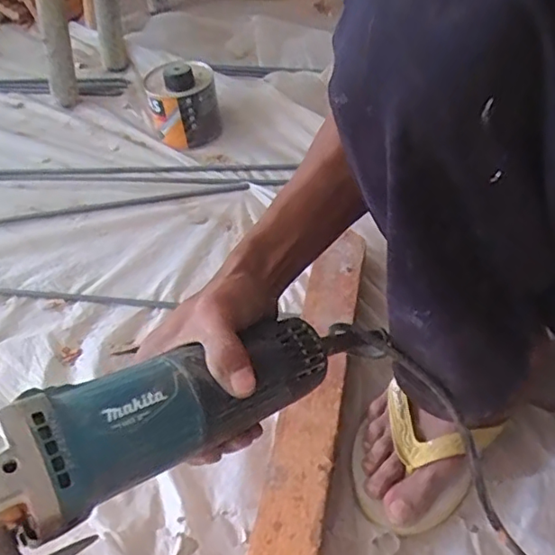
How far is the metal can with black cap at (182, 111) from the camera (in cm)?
85.4
